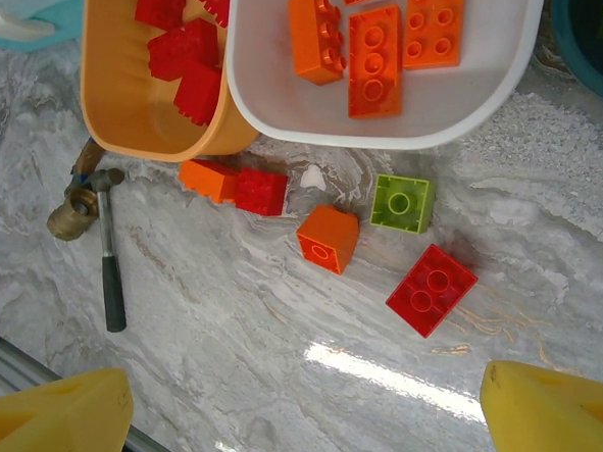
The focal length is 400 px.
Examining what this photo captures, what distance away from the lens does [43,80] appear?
48.7cm

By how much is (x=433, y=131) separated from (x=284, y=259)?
0.143 meters

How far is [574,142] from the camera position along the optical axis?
209 mm

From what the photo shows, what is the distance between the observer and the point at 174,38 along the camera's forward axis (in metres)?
0.329

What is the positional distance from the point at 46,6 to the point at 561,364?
47.5cm

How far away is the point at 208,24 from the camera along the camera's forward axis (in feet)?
1.052

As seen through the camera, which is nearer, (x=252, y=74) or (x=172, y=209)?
(x=252, y=74)

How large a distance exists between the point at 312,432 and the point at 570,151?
0.850ft

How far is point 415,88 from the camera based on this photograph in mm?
247

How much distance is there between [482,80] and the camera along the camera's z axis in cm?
22.6

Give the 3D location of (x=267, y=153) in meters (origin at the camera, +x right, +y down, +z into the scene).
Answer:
(-0.026, -0.057, 0.314)

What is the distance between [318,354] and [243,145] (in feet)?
0.552

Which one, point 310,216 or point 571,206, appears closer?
point 571,206

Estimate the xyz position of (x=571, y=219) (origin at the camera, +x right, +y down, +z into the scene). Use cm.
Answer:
(14.4, -0.3, 21.1)

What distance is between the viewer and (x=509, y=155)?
225 millimetres

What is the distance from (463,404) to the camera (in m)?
0.245

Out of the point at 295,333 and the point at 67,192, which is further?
the point at 67,192

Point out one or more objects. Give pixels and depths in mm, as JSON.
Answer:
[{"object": "orange tray", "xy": [107, 101], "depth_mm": 340}, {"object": "worktop", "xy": [281, 340], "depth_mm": 317}, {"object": "table", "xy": [371, 360], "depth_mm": 276}]
